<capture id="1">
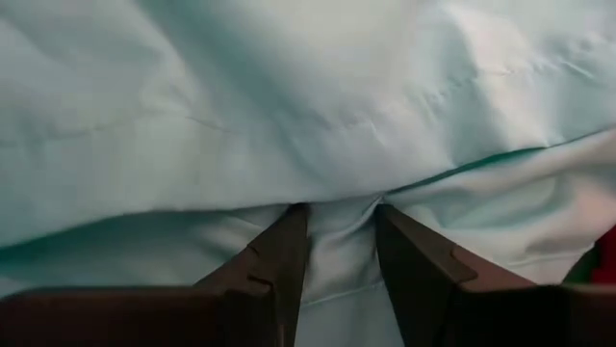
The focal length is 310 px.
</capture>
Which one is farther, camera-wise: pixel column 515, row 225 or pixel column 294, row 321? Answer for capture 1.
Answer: pixel column 515, row 225
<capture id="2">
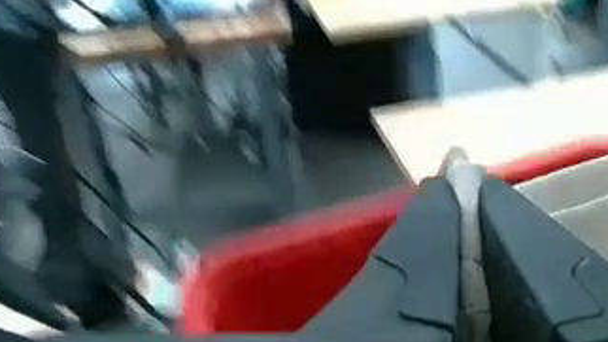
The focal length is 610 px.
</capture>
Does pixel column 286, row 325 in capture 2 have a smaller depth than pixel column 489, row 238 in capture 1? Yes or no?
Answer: no
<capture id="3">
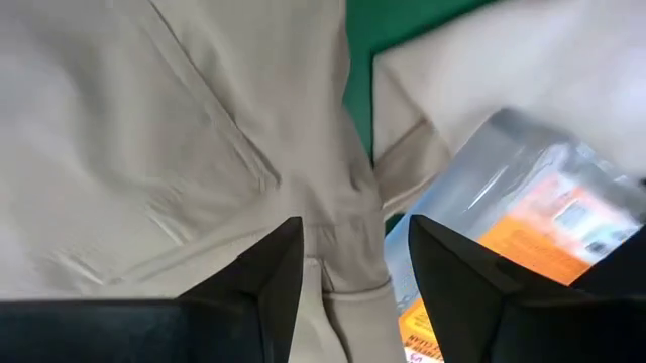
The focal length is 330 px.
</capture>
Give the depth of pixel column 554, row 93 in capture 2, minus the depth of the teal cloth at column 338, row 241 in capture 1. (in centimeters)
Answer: 117.1
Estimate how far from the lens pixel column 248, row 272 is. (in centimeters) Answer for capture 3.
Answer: 6.7
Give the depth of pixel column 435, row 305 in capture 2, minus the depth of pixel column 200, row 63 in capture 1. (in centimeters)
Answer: -3.8
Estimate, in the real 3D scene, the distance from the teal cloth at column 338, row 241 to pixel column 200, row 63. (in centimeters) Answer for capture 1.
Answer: 7.6
